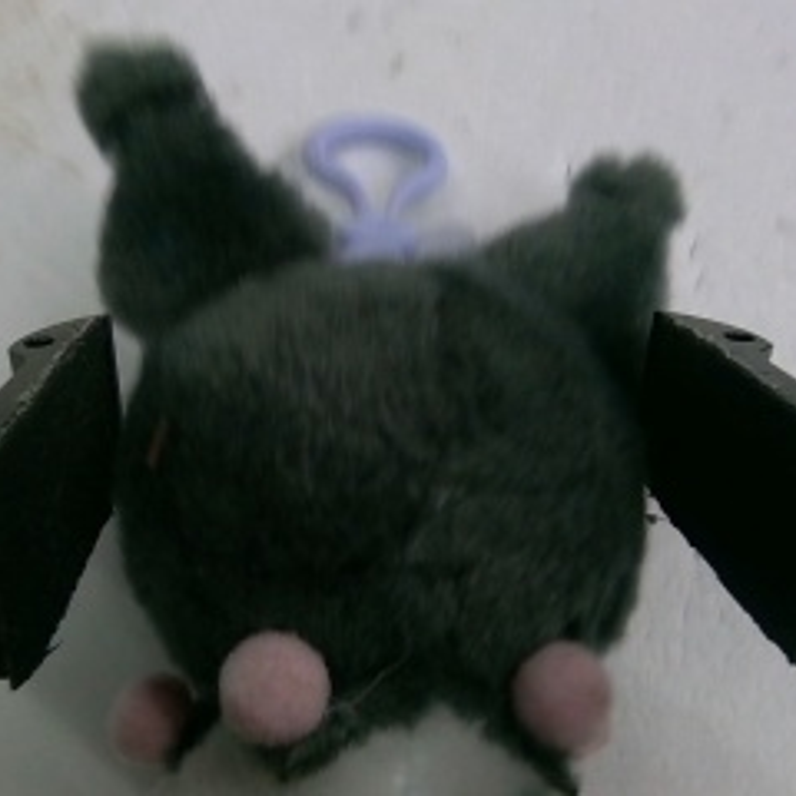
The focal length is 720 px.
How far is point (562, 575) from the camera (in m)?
0.07
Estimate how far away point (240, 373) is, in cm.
7.0
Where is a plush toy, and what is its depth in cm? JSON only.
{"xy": [383, 472], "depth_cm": 6.9}
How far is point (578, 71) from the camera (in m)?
0.15
